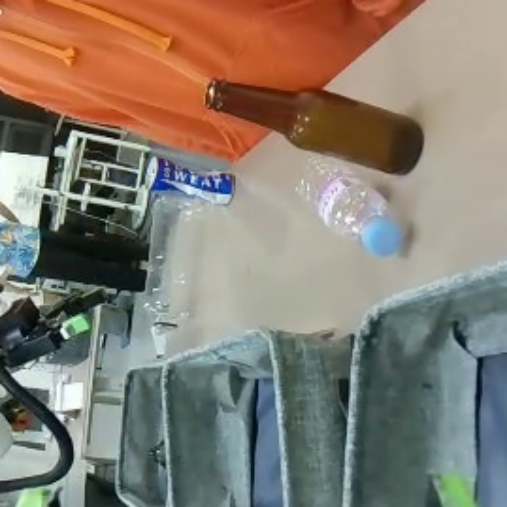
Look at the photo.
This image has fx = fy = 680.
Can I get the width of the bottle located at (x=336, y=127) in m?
0.049
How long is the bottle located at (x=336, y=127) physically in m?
0.189
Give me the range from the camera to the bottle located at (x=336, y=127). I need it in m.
0.543
